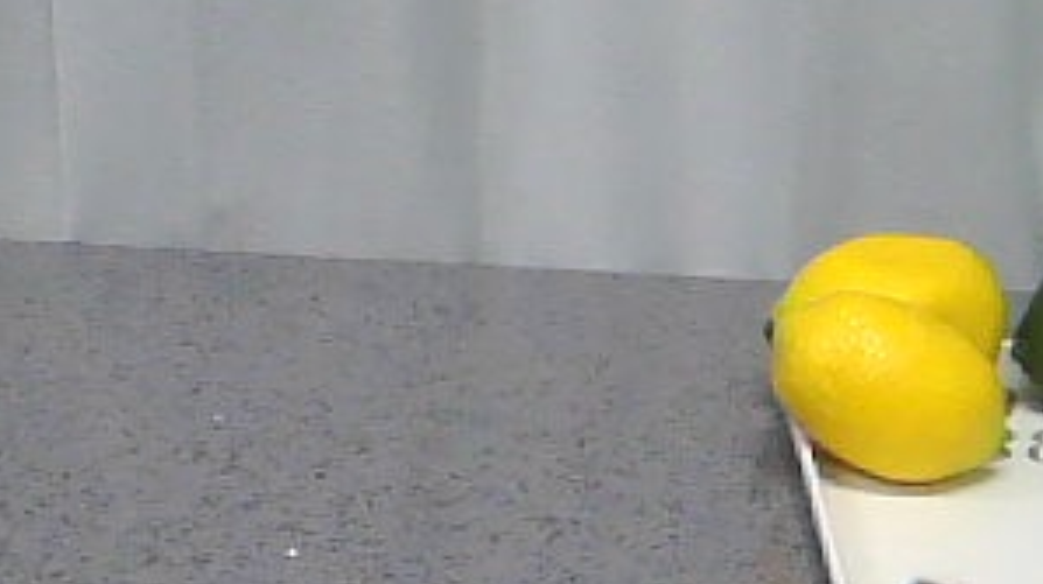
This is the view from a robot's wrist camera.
the yellow lemon located at (883,379) longest dimension: 7.9 cm.
the yellow lemon located at (883,379) measured width: 5.5 cm.
distance camera to the yellow lemon located at (883,379): 54.3 cm.
